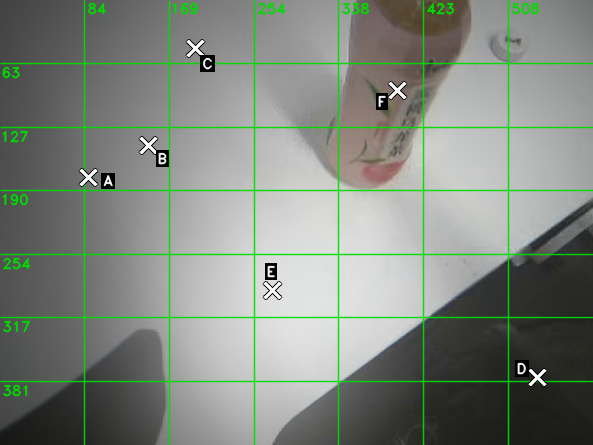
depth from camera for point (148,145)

41.4 cm

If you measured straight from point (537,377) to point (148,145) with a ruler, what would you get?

36.8 cm

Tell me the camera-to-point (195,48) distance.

45.2 cm

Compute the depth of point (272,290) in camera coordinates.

37.1 cm

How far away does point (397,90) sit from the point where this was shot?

28.5 cm

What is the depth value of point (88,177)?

40.2 cm

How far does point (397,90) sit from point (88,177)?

24.4 cm

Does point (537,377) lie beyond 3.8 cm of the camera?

Yes

